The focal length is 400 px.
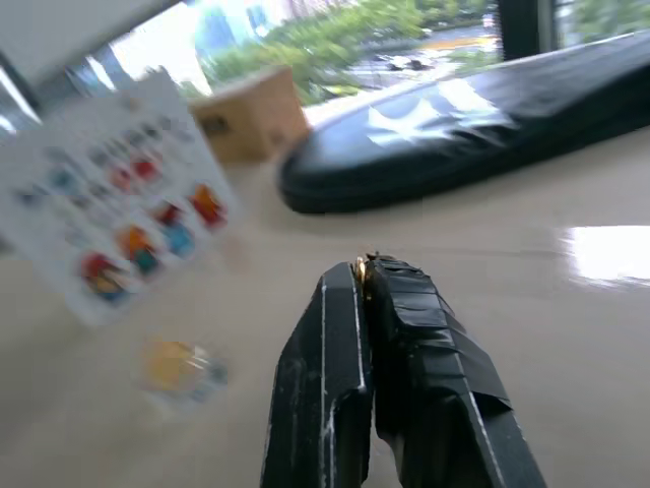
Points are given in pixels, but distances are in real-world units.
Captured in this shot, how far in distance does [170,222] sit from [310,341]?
11.16 inches

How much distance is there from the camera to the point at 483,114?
12.73 inches

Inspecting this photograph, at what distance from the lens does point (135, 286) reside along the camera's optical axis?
1.033 ft

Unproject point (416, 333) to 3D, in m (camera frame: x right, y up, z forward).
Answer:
(0.016, -0.015, 0.065)

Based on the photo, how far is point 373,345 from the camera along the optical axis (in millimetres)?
76

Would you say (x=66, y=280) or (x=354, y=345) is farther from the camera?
(x=66, y=280)

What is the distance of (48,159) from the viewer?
0.270 meters

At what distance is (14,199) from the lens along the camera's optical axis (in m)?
0.261

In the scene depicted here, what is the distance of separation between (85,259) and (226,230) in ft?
0.382

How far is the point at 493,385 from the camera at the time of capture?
0.060 m

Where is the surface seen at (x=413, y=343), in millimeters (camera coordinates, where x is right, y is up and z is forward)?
(15, -16, 63)

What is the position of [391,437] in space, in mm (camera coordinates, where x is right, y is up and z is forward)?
(12, -32, 67)

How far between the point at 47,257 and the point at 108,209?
0.051m

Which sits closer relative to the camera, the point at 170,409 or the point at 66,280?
the point at 170,409

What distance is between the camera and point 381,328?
73 millimetres

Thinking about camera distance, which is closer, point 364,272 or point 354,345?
point 354,345

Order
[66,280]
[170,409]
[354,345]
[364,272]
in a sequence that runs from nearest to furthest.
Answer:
[354,345], [364,272], [170,409], [66,280]

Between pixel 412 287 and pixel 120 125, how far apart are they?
0.289 meters

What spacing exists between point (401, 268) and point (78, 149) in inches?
10.96

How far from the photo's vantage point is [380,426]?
71 millimetres

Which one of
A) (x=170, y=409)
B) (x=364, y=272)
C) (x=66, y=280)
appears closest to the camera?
(x=364, y=272)

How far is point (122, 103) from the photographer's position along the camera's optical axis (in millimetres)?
296
